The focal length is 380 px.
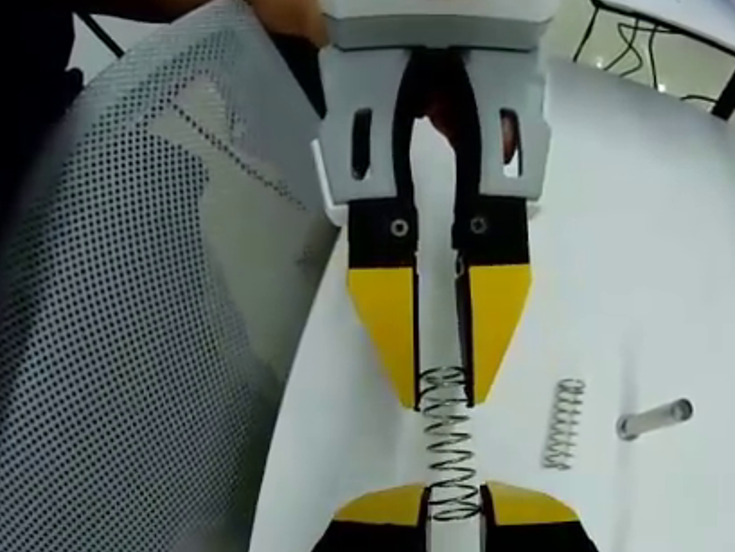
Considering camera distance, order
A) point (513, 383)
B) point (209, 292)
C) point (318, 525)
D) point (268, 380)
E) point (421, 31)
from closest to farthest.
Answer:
point (421, 31), point (318, 525), point (513, 383), point (209, 292), point (268, 380)

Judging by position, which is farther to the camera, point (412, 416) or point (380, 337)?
point (412, 416)

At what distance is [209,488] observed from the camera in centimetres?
19.5

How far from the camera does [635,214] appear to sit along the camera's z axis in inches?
9.69

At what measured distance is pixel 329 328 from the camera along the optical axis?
229 millimetres

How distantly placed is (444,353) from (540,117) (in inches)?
5.56

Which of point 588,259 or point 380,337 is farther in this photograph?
point 588,259

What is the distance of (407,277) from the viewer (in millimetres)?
116

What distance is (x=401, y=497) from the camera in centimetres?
9.4

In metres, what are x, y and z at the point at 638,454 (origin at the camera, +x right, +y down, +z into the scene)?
(0.153, 0.101, 0.160)

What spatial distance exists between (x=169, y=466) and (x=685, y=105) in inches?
25.20

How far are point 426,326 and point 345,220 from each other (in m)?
0.114

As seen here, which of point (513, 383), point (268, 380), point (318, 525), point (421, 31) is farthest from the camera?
point (268, 380)

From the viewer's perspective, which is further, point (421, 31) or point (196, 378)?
point (196, 378)

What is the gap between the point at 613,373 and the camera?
0.188 m

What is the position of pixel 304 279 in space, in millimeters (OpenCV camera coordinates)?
(-50, 2, 301)

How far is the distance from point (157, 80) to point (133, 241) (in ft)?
0.276

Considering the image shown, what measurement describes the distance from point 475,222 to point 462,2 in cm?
7.1

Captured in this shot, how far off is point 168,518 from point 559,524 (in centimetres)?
20.6

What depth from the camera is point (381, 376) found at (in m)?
0.209

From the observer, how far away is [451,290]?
23.1cm

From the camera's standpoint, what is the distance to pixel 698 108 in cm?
32.9

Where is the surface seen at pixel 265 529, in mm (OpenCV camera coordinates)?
(-64, 136, 173)
